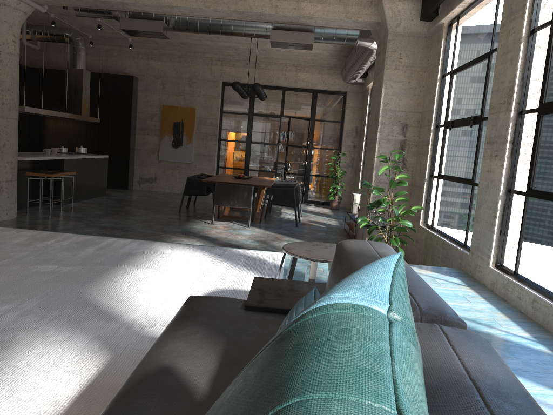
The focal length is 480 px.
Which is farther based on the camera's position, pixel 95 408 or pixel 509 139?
pixel 509 139

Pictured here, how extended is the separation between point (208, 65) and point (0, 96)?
6552 mm

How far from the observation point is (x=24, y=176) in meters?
8.46

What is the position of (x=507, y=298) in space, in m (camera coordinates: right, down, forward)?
(1.74, 0.69, 3.61)

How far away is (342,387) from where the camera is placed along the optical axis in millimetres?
442

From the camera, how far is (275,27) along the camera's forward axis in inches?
295

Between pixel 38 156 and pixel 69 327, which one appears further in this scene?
pixel 38 156

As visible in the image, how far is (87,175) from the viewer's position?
10247 mm

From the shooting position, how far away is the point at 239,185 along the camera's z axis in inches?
339

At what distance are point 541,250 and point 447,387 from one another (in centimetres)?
310

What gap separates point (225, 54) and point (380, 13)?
690 centimetres

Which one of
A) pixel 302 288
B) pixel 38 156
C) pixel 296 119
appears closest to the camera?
pixel 302 288

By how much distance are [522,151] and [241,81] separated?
393 inches

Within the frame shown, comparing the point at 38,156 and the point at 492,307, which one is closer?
the point at 492,307

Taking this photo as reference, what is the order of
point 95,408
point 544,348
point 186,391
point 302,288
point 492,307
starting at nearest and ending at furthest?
1. point 186,391
2. point 95,408
3. point 302,288
4. point 544,348
5. point 492,307

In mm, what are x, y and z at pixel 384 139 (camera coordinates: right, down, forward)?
(1506, -950, 6661)

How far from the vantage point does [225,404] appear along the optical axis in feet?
1.91

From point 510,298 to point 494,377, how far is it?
3.22m

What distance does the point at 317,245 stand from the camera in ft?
8.67

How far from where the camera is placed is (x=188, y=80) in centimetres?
1289

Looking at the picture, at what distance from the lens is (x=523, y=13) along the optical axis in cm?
377

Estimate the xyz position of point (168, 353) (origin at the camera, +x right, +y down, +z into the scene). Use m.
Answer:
(-0.31, 0.42, 1.39)

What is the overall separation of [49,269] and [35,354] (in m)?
1.42
